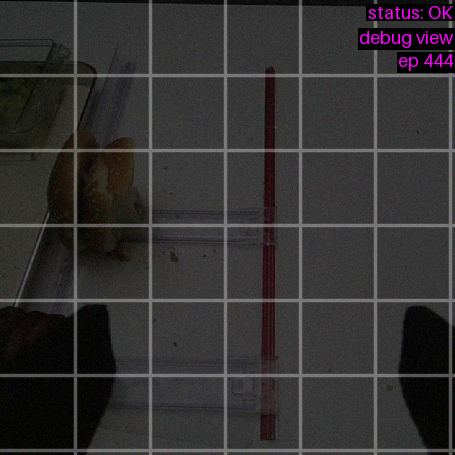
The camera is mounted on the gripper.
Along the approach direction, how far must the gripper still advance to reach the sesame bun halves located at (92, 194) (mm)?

approximately 214 mm

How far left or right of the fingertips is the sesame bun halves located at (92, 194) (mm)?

116 mm to the left

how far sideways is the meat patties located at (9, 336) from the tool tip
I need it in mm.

146 mm to the left

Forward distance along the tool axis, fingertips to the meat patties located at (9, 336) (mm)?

approximately 131 mm

